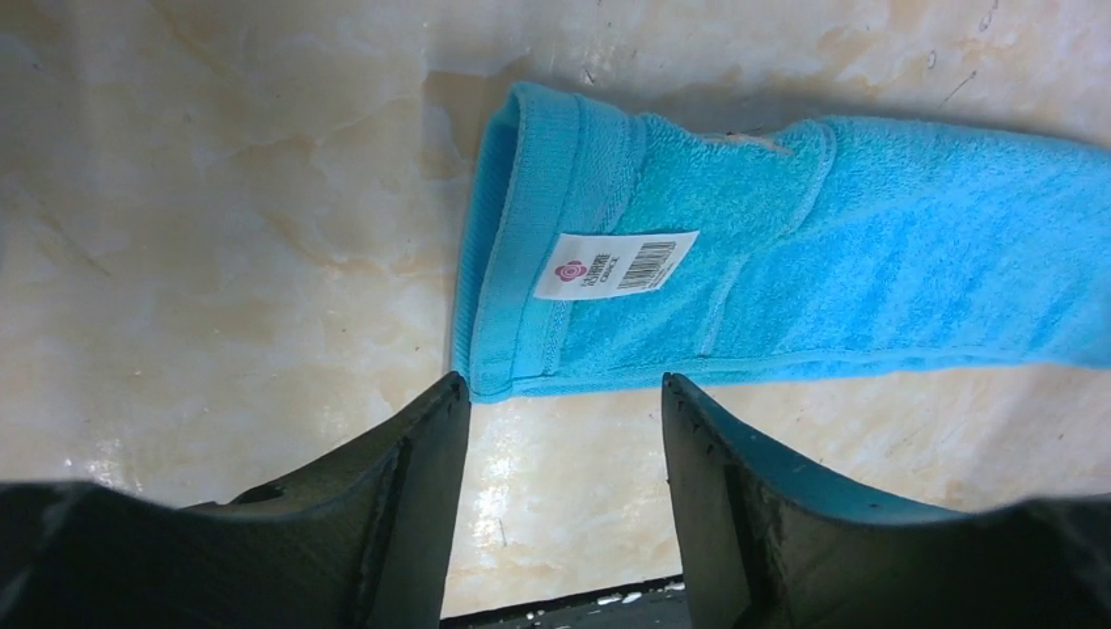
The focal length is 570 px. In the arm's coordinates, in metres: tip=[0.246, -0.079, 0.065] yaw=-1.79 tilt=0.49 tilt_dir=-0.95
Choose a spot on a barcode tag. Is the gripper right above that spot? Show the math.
Barcode tag: at (603, 267)
Going straight down, the gripper lands at: (525, 321)
Error right in the picture ≈ 0.023 m
Error up in the picture ≈ 0.018 m
Picture right, in the arm's axes = (cos(yaw), sin(yaw)) = (cos(-1.79), sin(-1.79)) = (-0.217, -0.976)
Picture up, in the arm's axes = (-sin(yaw), cos(yaw)) = (0.976, -0.217)
Move = error right * picture right + error up * picture up = 0.023 * (-0.217, -0.976) + 0.018 * (0.976, -0.217) = (0.013, -0.026) m
Goal = tip + move = (0.246, -0.079) + (0.013, -0.026) = (0.259, -0.105) m
Distance to move = sqrt(0.013^2 + (-0.026)^2) = 0.029 m
Lined up (within 0.02 m)? 0.029 >= 0.02, so no
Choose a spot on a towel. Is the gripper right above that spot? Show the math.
Towel: at (900, 252)
Going straight down, the gripper lands at: (525, 321)
Error right in the picture ≈ 0.171 m
Error up in the picture ≈ -0.005 m (measured parallel to the ground, though from here the point appears above the landing spot)
Picture right, in the arm's axes = (cos(yaw), sin(yaw)) = (cos(-1.79), sin(-1.79)) = (-0.217, -0.976)
Picture up, in the arm's axes = (-sin(yaw), cos(yaw)) = (0.976, -0.217)
Move = error right * picture right + error up * picture up = 0.171 * (-0.217, -0.976) + (-0.005) * (0.976, -0.217) = (-0.042, -0.166) m
Goal = tip + move = (0.246, -0.079) + (-0.042, -0.166) = (0.204, -0.245) m
Distance to move = sqrt((-0.042)^2 + (-0.166)^2) = 0.171 m
Lined up (within 0.02 m)? 0.171 >= 0.02, so no
